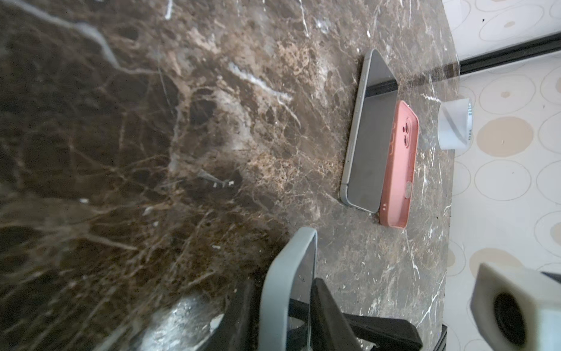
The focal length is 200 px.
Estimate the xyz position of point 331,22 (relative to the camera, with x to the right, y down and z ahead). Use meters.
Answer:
(0.043, -0.118, 0.167)

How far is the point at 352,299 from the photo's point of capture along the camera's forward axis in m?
0.21

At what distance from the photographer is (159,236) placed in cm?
8.9

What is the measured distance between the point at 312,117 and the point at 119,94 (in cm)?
11.6

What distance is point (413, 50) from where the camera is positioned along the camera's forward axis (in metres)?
0.30

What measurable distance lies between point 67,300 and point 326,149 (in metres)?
0.16

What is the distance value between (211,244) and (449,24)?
0.73 metres

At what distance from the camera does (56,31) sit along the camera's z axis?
67 millimetres

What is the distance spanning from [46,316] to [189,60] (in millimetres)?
105

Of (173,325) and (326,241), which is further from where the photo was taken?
(326,241)

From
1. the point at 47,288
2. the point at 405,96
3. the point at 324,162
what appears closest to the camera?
the point at 47,288

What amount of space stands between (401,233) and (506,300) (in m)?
0.23

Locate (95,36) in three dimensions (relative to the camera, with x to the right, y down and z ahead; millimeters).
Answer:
(-67, -47, 74)

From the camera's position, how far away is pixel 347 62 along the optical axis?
18.6 centimetres

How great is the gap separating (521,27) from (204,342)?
849mm

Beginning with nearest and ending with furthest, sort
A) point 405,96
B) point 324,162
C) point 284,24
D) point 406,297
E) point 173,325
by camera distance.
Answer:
point 173,325, point 284,24, point 324,162, point 405,96, point 406,297

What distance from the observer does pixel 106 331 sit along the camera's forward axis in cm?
7.8

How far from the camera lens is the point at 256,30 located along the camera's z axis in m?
0.12

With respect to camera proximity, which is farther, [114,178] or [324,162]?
[324,162]

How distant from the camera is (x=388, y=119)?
0.741 ft

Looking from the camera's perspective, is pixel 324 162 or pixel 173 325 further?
pixel 324 162

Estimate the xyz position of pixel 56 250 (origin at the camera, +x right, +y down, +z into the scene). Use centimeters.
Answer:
(-7.6, 2.4, 6.9)

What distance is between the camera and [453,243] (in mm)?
596
